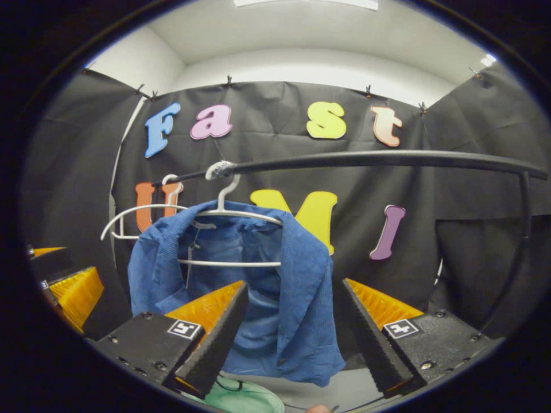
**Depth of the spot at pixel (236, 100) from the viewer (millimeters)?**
Around 805 mm.

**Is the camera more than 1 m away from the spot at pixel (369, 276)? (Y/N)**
N

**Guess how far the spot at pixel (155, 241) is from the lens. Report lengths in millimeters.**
Looks like 246 mm.

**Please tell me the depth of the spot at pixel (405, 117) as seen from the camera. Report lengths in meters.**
Estimated at 0.776 m.

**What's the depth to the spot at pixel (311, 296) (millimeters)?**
260 mm or so.

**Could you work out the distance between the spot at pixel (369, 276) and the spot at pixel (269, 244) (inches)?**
approx 26.2 in

